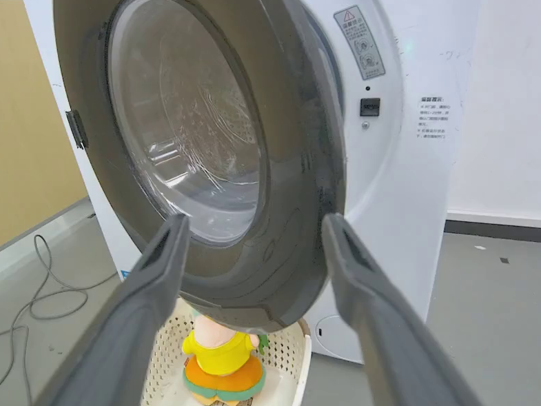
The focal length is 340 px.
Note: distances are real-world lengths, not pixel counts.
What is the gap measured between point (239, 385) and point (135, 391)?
1.867 feet

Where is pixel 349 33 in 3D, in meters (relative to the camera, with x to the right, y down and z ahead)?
(0.089, -0.192, 0.388)

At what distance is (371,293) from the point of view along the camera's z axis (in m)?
0.082

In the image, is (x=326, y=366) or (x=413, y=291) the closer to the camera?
(x=413, y=291)

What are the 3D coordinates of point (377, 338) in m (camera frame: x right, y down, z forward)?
(0.023, 0.029, 0.074)

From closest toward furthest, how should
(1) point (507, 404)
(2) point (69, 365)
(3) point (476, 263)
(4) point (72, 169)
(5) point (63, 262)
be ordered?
1. (2) point (69, 365)
2. (1) point (507, 404)
3. (3) point (476, 263)
4. (5) point (63, 262)
5. (4) point (72, 169)

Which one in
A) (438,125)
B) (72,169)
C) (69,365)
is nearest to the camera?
(69,365)

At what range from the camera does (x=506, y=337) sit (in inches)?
26.44

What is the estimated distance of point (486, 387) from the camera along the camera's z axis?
1.922ft

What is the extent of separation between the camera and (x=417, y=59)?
0.363 metres

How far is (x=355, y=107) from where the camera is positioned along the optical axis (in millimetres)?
424

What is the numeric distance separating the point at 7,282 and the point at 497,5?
57.58 inches

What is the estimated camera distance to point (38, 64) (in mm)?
1039

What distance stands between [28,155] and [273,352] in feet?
3.295

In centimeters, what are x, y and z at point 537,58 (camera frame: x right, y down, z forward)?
(57.3, -31.0, 74.0)

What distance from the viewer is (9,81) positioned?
0.967m

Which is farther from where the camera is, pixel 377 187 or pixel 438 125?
pixel 377 187

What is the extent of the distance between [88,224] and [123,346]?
1.352 m

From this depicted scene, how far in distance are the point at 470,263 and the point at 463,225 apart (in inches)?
5.14

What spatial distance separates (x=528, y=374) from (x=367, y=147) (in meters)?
0.524

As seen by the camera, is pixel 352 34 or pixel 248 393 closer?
pixel 352 34

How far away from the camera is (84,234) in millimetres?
1183

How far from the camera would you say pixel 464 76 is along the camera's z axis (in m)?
0.356
